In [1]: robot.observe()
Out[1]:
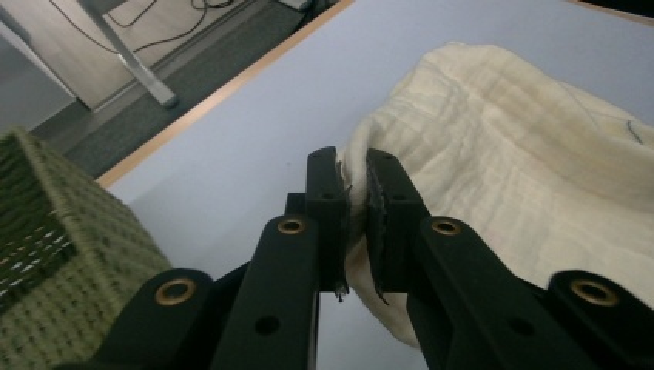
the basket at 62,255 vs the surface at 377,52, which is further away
The surface at 377,52.
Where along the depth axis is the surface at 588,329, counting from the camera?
~5.3 cm.
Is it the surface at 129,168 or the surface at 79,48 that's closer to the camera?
The surface at 129,168.
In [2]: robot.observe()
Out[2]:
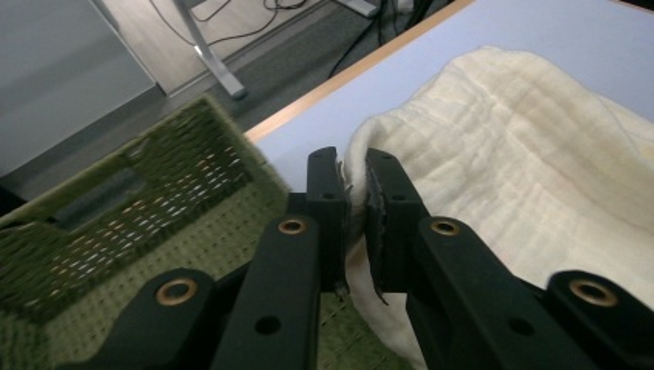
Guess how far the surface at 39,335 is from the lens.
~31.5 cm.
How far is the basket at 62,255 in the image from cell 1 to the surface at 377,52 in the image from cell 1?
~37.7 cm.
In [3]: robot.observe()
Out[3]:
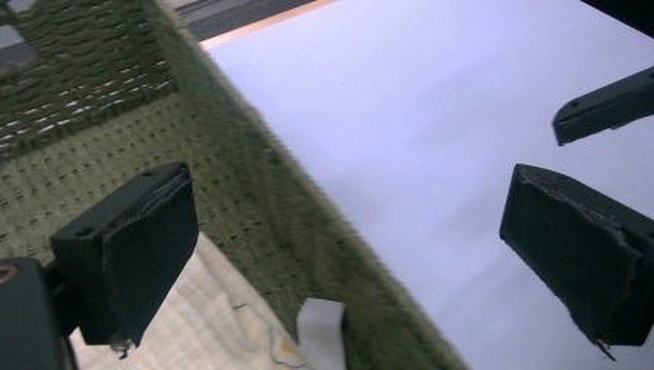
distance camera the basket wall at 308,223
~16.5 cm.
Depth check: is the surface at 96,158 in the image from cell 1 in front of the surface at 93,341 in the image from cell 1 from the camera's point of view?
No.
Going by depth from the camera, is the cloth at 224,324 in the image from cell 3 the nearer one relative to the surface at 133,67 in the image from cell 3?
Yes.
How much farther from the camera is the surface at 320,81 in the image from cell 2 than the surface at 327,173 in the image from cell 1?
134.3 cm.
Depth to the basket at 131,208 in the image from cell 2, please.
~31.9 cm.
